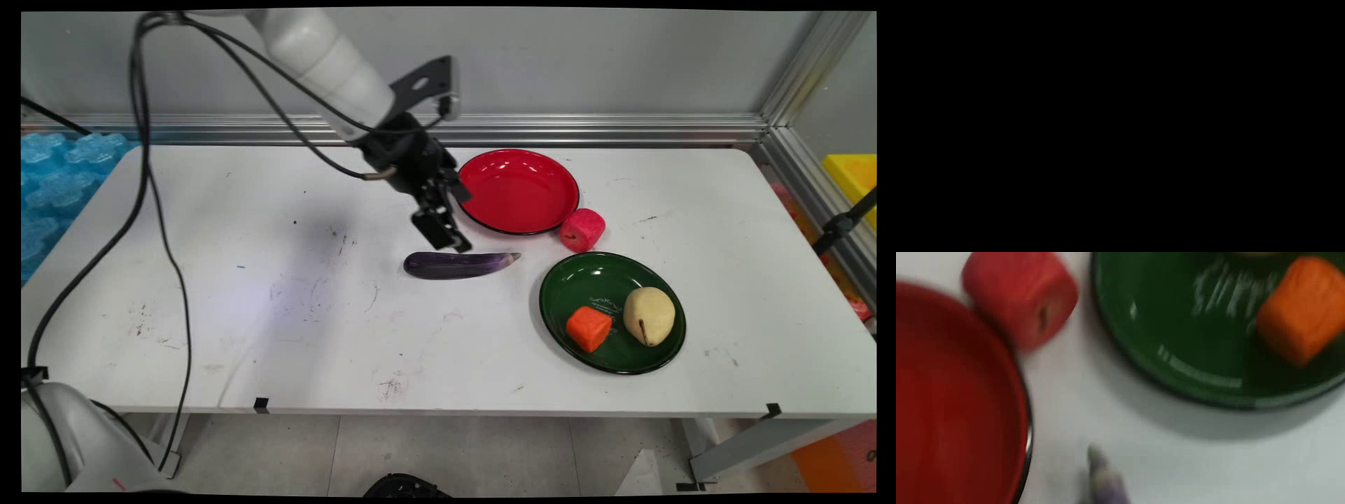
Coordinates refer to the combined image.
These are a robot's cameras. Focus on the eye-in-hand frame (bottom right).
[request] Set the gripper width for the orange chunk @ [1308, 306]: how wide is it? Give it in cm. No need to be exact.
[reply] 5
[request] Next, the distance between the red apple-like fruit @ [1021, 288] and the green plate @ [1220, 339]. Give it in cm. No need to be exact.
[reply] 15
